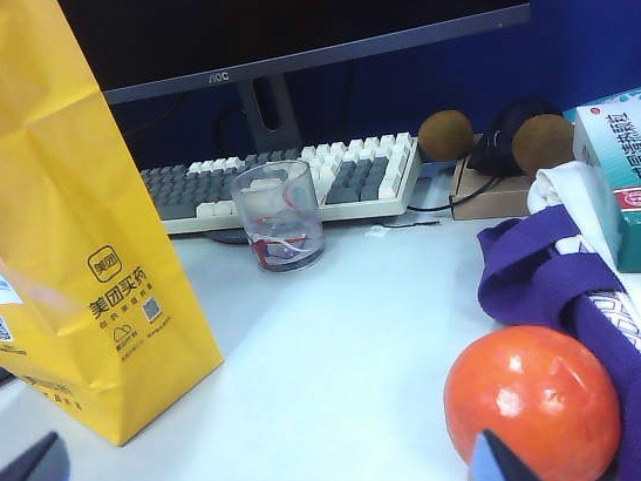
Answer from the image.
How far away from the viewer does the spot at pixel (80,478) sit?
Approx. 34.4cm
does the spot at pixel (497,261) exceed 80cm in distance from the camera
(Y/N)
N
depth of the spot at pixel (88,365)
Approx. 33.2cm
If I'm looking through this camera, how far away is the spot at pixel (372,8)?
Approx. 48.6cm
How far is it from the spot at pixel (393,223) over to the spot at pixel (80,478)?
Approx. 35.6cm
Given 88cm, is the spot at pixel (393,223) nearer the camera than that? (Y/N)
Y
